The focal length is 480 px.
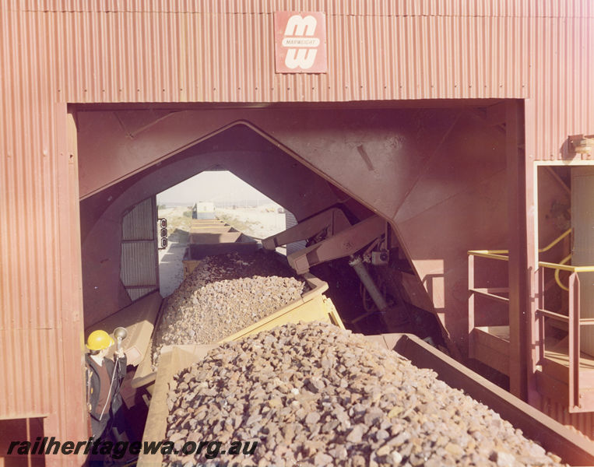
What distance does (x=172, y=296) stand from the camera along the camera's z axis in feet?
31.6

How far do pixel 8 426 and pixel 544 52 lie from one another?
6587 millimetres

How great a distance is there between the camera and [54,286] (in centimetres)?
445

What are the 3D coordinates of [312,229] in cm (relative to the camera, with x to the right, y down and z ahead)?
(29, -8, 911)

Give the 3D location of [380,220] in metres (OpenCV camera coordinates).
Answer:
(1.27, -0.20, 7.33)

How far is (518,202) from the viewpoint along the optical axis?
4906 millimetres

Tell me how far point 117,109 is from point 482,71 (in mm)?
3757

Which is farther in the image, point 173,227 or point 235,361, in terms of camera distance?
point 173,227

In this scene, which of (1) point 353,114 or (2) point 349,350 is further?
(1) point 353,114

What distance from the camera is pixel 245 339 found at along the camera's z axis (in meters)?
4.65

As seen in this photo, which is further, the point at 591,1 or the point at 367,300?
the point at 367,300

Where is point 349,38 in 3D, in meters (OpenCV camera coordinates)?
(0.52, -1.93, 4.77)

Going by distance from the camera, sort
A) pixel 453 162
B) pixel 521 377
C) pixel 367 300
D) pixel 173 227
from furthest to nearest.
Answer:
1. pixel 173 227
2. pixel 367 300
3. pixel 453 162
4. pixel 521 377

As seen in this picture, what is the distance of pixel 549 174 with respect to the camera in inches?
227

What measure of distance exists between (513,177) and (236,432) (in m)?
3.75

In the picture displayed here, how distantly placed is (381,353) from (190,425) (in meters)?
1.61

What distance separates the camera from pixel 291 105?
501cm

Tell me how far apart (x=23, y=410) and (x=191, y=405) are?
1934mm

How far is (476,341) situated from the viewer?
579 centimetres

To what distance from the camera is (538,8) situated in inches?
193

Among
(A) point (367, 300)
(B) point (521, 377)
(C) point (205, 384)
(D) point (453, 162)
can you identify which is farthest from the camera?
(A) point (367, 300)

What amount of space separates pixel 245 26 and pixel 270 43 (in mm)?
295

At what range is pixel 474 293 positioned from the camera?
5.71 metres
